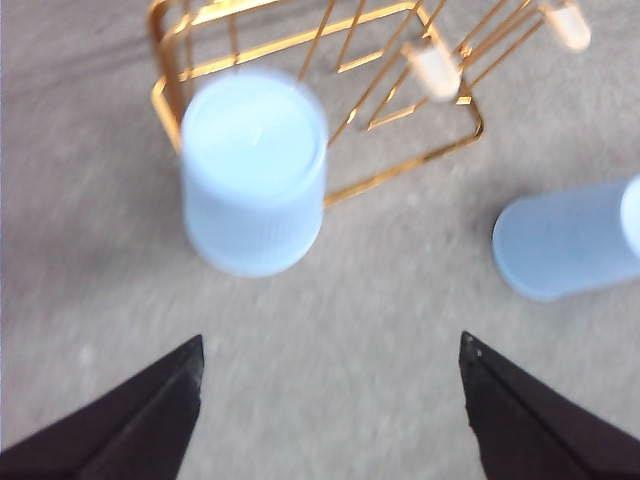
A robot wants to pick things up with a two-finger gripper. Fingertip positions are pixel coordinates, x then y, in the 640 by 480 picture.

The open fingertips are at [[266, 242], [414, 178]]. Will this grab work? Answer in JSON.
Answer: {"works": false, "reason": "slips"}

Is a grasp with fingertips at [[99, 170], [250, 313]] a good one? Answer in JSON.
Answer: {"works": false, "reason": "misses"}

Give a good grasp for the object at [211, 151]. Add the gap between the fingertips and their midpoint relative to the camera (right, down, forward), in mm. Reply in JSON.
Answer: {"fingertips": [[159, 165], [335, 199]], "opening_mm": 81, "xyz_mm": [-38, -26, 209]}

